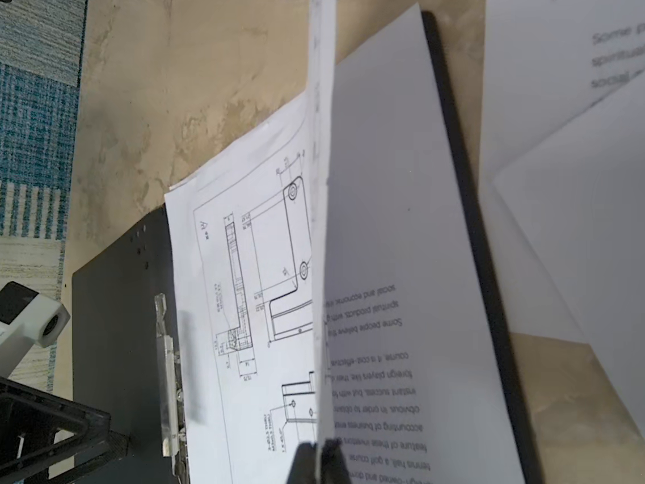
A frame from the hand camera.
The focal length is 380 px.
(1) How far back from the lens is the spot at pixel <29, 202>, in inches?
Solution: Approximately 20.8 in.
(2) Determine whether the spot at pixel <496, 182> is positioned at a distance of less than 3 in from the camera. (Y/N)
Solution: N.
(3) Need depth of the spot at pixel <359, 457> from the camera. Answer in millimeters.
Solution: Approximately 170 mm.
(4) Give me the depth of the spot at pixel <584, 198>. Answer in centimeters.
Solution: Approximately 12.0 cm.
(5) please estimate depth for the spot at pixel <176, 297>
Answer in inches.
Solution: Approximately 11.2 in.
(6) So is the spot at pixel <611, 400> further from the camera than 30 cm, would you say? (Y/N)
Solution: N.
